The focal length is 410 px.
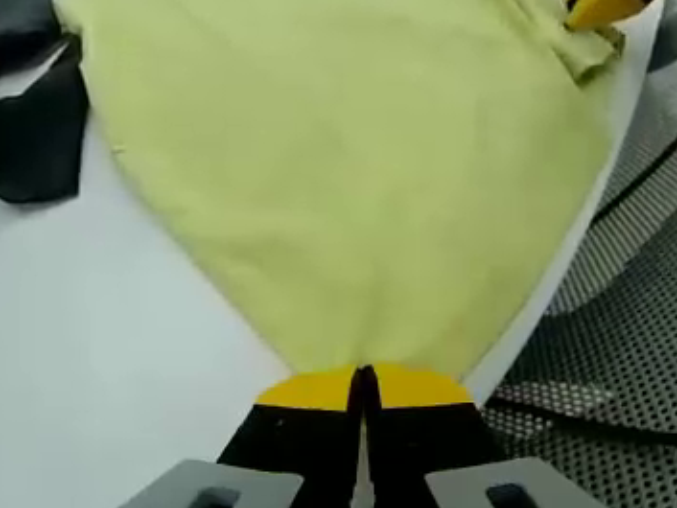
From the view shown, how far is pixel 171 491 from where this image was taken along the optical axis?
5.9cm

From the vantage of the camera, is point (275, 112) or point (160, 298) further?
point (275, 112)

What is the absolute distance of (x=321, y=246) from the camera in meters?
0.14

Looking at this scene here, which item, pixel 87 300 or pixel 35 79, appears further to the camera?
pixel 35 79

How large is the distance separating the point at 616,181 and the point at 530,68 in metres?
0.07

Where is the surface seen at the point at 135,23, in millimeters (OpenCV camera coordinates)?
(-102, -108, 158)

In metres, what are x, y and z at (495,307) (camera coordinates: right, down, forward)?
(0.057, 0.021, 0.141)

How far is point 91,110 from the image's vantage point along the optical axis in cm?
14.6

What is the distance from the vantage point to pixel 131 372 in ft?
0.40

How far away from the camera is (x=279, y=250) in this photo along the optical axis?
13.8 cm

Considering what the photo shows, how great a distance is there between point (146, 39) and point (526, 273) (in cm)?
19.5

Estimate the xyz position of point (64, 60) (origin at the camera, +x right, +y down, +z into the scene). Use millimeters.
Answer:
(-134, -86, 146)

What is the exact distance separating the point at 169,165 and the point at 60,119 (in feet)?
0.20

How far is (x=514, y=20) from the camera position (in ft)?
0.59

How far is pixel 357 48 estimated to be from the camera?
0.537 feet

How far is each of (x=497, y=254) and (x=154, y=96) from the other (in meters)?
0.15

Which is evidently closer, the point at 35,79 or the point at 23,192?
the point at 23,192

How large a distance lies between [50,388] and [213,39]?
0.16 m

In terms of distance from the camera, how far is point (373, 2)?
0.17m

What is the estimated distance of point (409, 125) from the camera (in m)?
0.16

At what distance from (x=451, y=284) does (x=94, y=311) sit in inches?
5.04
